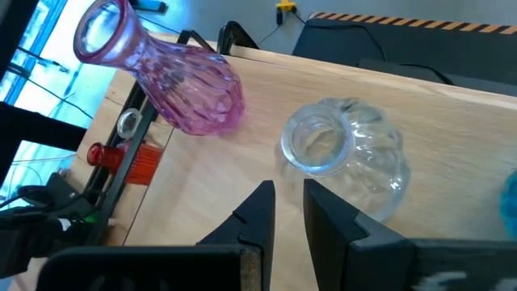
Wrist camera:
From the end effector's own viewpoint, up or down to point at the pink vase located at 187,78?
A) up B) down
Answer: A
teleop check: sideways distance from claw to the pink vase located at 187,78?
A) 57 millimeters to the left B) 57 millimeters to the right
Answer: A
Along the direction of approach, how far does the pink vase located at 187,78 lie ahead of the tips?
A) 135 millimeters B) 36 millimeters C) 263 millimeters D) 69 millimeters
Answer: D
